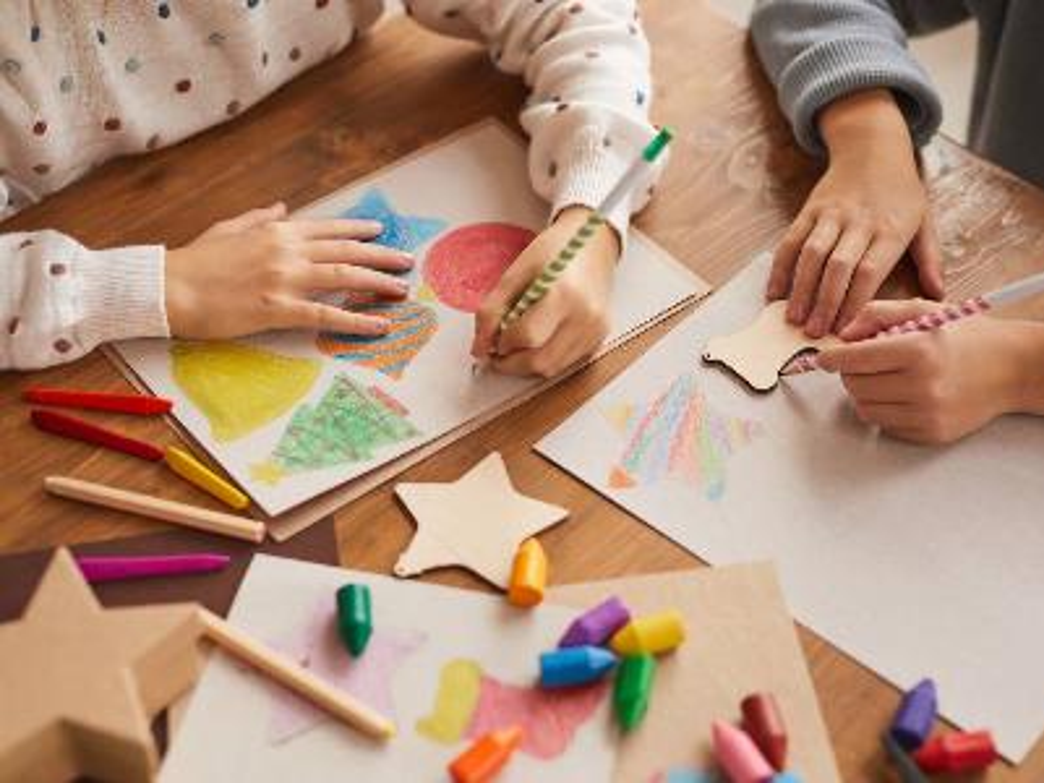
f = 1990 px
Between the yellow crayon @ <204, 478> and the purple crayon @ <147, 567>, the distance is 0.059 m.
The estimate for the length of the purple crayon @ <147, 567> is 0.075 m.
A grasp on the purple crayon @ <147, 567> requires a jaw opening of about 0.009 m.
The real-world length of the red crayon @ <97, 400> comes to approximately 0.082 m.
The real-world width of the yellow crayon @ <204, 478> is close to 0.010 m.
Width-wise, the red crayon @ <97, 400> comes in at 0.009 m.
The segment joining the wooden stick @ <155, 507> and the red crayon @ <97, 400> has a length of 0.084 m.
